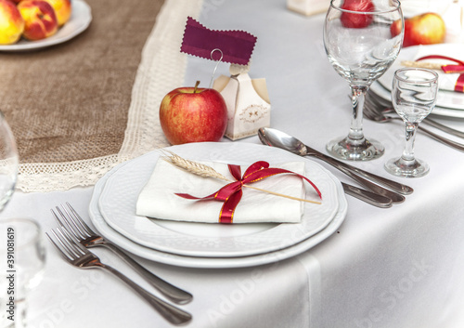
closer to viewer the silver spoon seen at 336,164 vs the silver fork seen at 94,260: the silver fork
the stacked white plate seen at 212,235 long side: 25 cm
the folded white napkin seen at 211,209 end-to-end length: 17 cm
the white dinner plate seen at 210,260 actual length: 22 cm
